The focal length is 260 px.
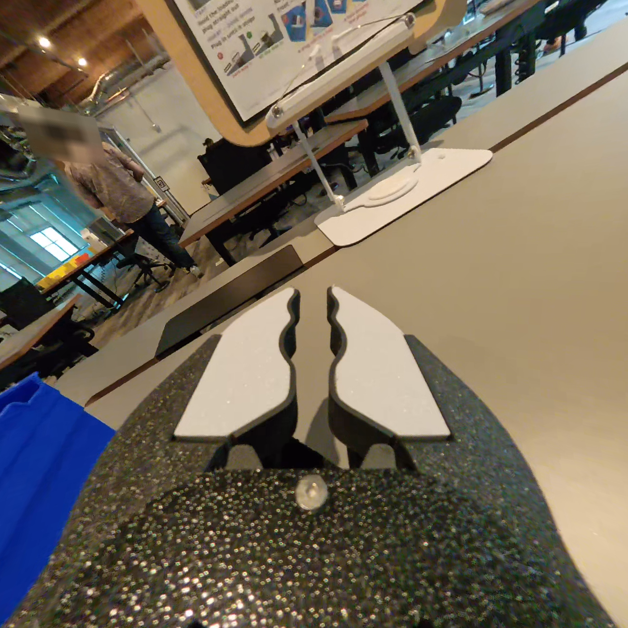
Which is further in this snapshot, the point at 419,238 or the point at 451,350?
the point at 419,238

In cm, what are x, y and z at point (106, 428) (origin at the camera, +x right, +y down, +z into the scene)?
(-20.9, 11.6, 26.6)

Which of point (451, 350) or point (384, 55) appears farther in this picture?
point (384, 55)

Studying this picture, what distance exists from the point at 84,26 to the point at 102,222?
3626mm

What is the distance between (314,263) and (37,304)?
2.903m

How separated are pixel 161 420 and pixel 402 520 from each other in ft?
0.192

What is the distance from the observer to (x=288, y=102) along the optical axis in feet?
1.068

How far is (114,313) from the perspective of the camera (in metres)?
4.063

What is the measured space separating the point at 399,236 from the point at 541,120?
0.252 m

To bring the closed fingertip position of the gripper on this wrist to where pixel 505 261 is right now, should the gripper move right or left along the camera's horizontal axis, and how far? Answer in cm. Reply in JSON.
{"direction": "right", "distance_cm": 15.0}

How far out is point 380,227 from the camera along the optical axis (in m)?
0.330

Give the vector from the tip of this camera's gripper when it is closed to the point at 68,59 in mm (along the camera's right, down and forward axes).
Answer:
(-3955, -4099, 4102)

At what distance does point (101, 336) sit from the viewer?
11.507 ft

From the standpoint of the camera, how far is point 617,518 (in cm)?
9.8

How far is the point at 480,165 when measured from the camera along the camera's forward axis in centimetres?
31.9

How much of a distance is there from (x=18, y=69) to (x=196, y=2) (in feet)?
21.662

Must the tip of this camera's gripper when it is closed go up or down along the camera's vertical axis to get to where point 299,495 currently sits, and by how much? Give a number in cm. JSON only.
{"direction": "down", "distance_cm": 4.4}

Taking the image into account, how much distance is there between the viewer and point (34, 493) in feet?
0.632

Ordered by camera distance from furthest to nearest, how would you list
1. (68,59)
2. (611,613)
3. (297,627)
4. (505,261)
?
(68,59)
(505,261)
(611,613)
(297,627)

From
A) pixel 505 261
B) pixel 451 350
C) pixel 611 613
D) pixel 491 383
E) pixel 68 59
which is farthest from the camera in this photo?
pixel 68 59

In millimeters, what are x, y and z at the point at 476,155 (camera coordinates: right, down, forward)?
(211, -206, 343)

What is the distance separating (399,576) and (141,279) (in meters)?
5.770

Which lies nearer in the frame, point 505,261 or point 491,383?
point 491,383

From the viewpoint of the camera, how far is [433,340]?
18.7 cm

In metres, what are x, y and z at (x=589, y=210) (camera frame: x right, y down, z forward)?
(0.211, -0.079, 0.201)

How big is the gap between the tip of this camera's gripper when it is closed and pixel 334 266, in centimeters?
18.9

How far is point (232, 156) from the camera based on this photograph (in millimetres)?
2736
